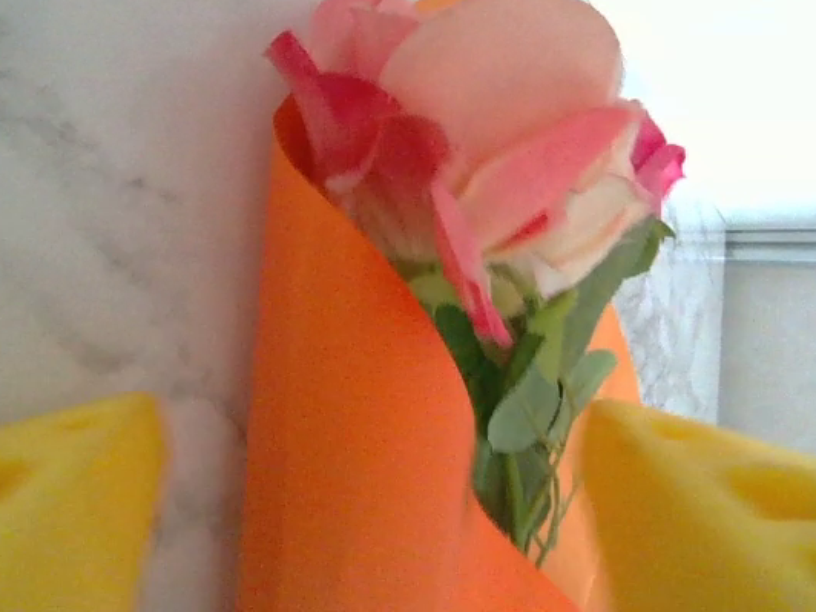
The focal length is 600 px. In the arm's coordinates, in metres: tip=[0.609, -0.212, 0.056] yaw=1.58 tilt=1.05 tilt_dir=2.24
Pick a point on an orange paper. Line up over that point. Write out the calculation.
Orange paper: at (324, 493)
Spot straight below the gripper: (224, 396)
Offset right in the image ≈ 0.012 m
Offset up in the image ≈ -0.018 m
Image right, in the arm's axes = (cos(yaw), sin(yaw)) = (cos(1.58), sin(1.58)) = (-0.009, 1.000)
Image up, in the arm's axes = (-sin(yaw), cos(yaw)) = (-1.000, -0.009)
Move = offset right * image right + offset up * image up = 0.012 * (-0.009, 1.000) + (-0.018) * (-1.000, -0.009) = (0.018, 0.012) m
Target = tip + move = (0.609, -0.212) + (0.018, 0.012) = (0.627, -0.200) m
Length of the move = sqrt(0.018^2 + 0.012^2) = 0.022 m
Lined up before the move (within 0.02 m)? 0.022 >= 0.02, so no
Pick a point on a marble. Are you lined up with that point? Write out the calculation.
Marble: at (78, 89)
Spot straight below the gripper: (224, 396)
Offset right in the image ≈ -0.031 m
Offset up in the image ≈ 0.053 m
Image right, in the arm's axes = (cos(yaw), sin(yaw)) = (cos(1.58), sin(1.58)) = (-0.009, 1.000)
Image up, in the arm's axes = (-sin(yaw), cos(yaw)) = (-1.000, -0.009)
Move = offset right * image right + offset up * image up = -0.031 * (-0.009, 1.000) + 0.053 * (-1.000, -0.009) = (-0.053, -0.031) m
Target = tip + move = (0.609, -0.212) + (-0.053, -0.031) = (0.556, -0.243) m
Length of the move = sqrt((-0.053)^2 + (-0.031)^2) = 0.061 m
Lined up (within 0.02 m)? 0.061 >= 0.02, so no
